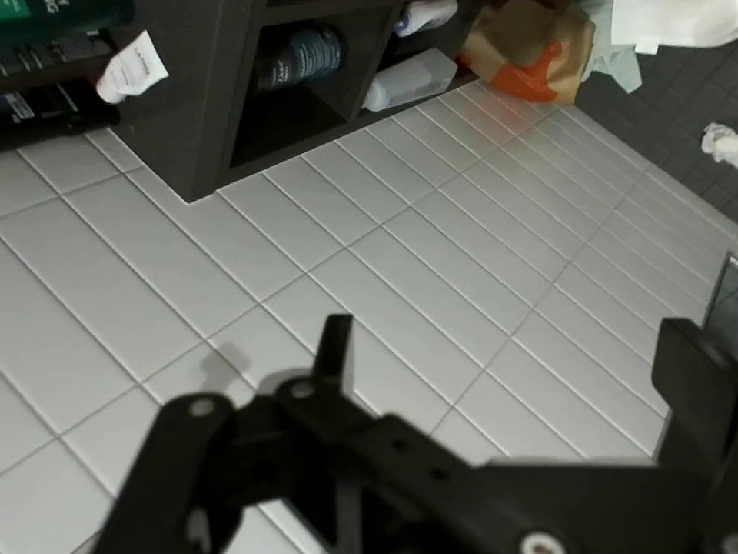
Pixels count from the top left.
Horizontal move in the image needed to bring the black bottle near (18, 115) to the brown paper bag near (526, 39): right.
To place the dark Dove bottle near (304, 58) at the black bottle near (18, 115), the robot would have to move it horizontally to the left in the image.
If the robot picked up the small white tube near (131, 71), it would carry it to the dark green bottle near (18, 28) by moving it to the left in the frame.
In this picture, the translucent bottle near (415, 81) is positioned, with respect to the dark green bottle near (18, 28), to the right.
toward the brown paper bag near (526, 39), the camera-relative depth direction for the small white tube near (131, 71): farther
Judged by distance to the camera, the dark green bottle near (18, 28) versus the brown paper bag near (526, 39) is closer.
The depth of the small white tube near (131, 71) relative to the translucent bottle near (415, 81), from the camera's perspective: closer.
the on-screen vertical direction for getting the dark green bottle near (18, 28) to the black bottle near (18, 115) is down
